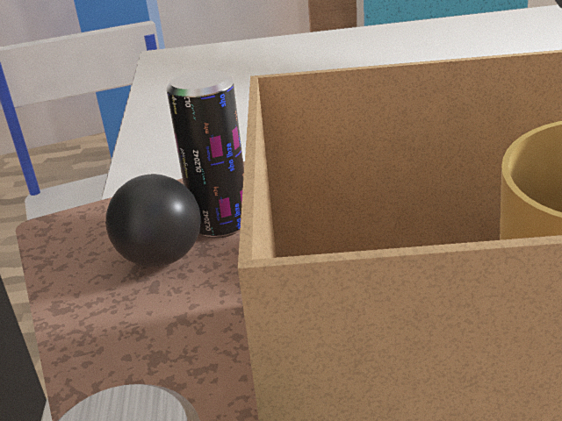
more distant of pixel x=135, y=341 / pixel x=504, y=22 ... pixel x=504, y=22
pixel x=399, y=143 or the ball @ x=153, y=220 nearer camera ... pixel x=399, y=143
pixel x=487, y=146 depth (from camera) (mm) ... 409
line length pixel x=382, y=154 to the can @ x=209, y=147 (mm) ... 154
depth reading for the can @ x=209, y=147 (mm) ... 505
